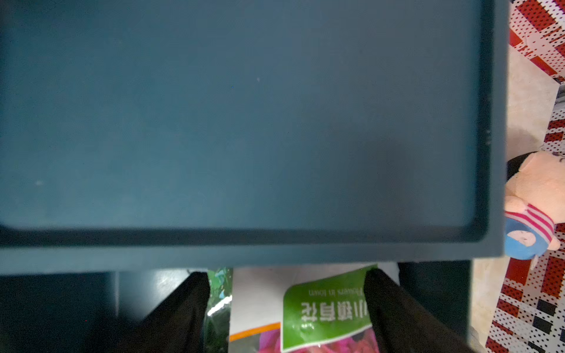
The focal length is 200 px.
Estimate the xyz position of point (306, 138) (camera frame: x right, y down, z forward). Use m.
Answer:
(0.009, -0.013, 0.075)

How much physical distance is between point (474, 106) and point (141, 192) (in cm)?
13.8

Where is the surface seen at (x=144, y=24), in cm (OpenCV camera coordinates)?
(-4.6, -4.6, 6.5)

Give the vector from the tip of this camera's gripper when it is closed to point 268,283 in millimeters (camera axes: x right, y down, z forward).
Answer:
(-9, 6, 16)

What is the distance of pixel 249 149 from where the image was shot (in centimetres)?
7.0

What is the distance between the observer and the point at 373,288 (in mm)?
91

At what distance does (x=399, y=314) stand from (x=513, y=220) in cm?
40.7

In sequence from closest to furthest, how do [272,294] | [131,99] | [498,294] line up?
[131,99] → [272,294] → [498,294]

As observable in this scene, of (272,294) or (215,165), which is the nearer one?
(215,165)

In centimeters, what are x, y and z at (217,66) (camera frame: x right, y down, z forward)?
(-2.3, -3.5, 6.9)

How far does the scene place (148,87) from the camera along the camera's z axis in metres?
0.06

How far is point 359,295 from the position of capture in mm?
114

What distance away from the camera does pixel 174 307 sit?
0.07m

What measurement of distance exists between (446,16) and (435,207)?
3.11 inches

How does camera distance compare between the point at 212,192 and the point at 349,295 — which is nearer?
the point at 212,192

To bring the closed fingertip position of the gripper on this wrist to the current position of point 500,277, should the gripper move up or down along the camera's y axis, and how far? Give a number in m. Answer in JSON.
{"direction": "down", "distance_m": 0.134}

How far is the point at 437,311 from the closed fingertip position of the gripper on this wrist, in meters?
0.09

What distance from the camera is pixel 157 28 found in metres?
0.07

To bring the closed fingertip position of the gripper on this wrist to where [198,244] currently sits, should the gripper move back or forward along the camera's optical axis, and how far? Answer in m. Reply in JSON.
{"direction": "back", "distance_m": 0.033}

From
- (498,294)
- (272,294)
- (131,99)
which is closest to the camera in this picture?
(131,99)

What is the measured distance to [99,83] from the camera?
0.06 meters

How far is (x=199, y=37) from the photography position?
0.224 feet

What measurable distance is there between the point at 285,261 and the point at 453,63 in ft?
0.35

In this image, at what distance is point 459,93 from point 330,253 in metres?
0.09

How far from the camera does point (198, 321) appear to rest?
0.304 ft

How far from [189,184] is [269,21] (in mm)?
62

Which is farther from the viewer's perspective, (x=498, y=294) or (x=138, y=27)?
(x=498, y=294)
